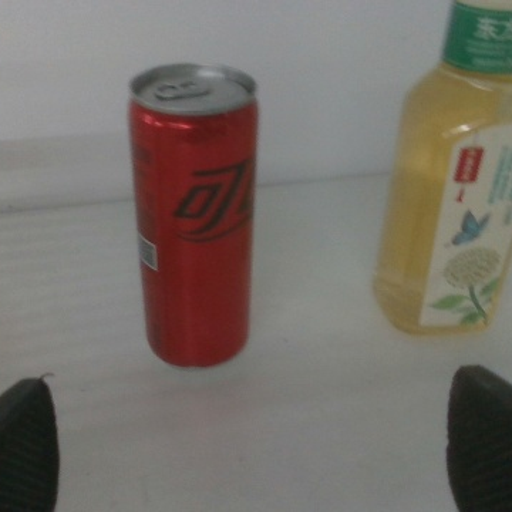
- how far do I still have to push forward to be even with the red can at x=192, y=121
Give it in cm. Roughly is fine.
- 15 cm
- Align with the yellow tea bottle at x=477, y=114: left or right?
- right
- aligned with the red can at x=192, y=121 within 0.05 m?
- yes
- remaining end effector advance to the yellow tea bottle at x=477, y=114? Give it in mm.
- 183 mm
